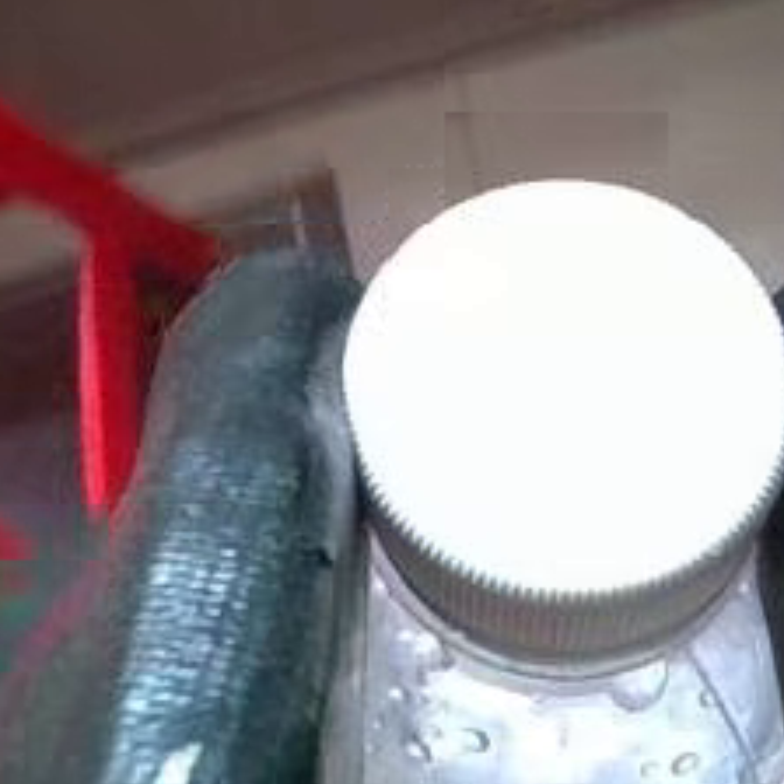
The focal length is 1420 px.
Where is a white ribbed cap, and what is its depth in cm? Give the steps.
Position in the image: (565, 358)
Edges: (568, 183), (568, 659)
Apparent size = 659 - 183 = 476 px
True size ≈ 2.9 cm
Distance from the camera = focal length * true size / apparent size = 1420 * 2.9 / 476 = 8.7 cm
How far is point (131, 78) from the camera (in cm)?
98.3
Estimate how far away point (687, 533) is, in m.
0.08
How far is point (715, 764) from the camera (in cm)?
10.4
